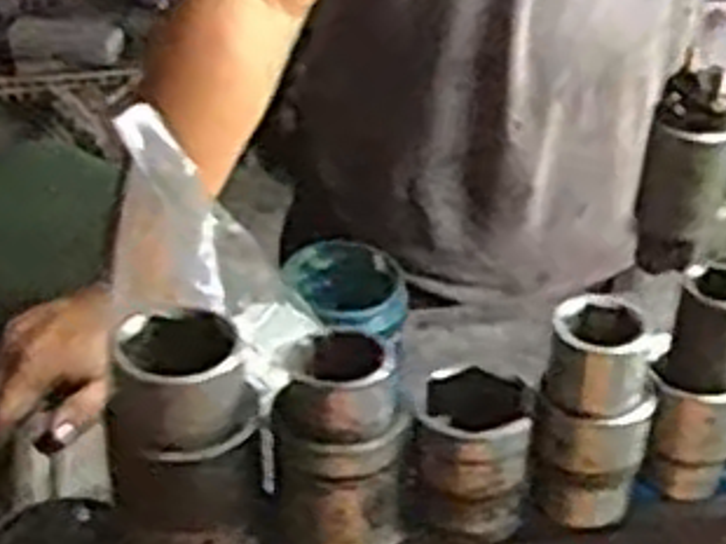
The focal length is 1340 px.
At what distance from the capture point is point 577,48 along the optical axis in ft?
3.59

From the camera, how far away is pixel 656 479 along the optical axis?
0.36 m

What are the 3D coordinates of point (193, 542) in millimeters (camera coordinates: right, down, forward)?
(-42, 67, 334)

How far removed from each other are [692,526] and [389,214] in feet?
2.91

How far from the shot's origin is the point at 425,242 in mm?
1246

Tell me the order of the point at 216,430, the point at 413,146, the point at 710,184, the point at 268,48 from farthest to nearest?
the point at 413,146
the point at 268,48
the point at 710,184
the point at 216,430

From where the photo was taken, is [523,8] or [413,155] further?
[413,155]

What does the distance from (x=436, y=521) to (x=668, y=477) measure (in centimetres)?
6.8

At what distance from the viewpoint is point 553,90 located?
1.10 metres

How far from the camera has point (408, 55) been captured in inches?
45.45

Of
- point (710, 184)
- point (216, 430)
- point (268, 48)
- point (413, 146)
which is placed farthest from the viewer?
point (413, 146)

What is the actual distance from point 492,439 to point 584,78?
32.74 inches

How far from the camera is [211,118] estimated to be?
104.7cm

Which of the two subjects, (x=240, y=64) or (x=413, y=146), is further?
(x=413, y=146)

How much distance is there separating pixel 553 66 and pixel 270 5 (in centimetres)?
24.0

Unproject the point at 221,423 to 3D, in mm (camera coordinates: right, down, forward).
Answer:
(-34, 36, 323)

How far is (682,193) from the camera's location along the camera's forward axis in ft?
2.69

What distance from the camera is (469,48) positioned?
3.657 feet

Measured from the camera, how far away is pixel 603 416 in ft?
1.10

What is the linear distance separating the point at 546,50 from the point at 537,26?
21mm

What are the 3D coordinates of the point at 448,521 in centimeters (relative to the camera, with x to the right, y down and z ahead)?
(2.2, 6.5, 34.6)

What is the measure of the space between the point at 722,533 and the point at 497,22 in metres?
0.76
